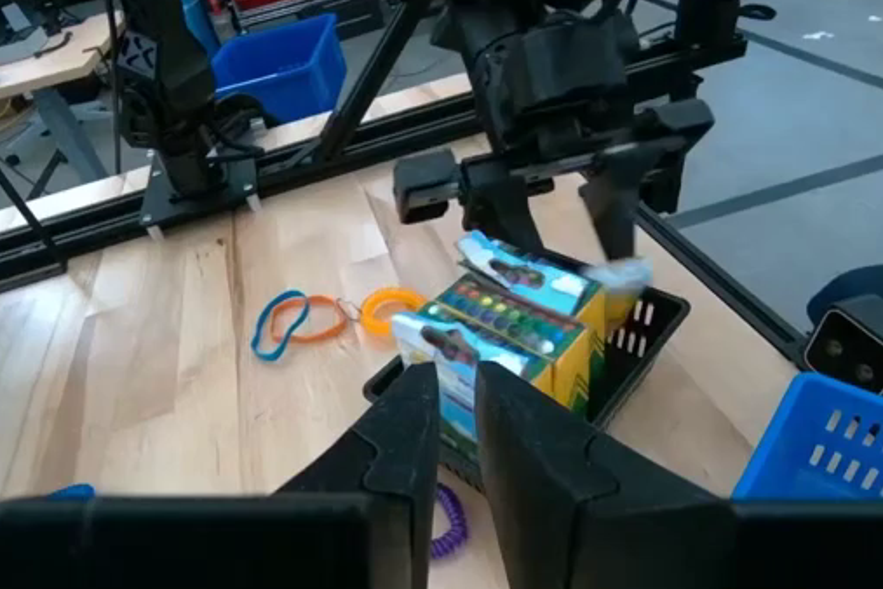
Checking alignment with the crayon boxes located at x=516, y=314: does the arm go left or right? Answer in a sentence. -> Measured against the claw, the crayon boxes located at x=516, y=314 lie right.
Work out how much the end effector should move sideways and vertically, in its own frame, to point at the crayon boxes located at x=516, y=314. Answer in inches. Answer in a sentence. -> The sideways and vertical offset from the gripper's axis to the crayon boxes located at x=516, y=314 is 1.5 inches to the right and 1.7 inches down.
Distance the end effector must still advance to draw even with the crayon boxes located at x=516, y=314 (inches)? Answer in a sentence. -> The axial distance from the jaws to the crayon boxes located at x=516, y=314 is 5.6 inches.
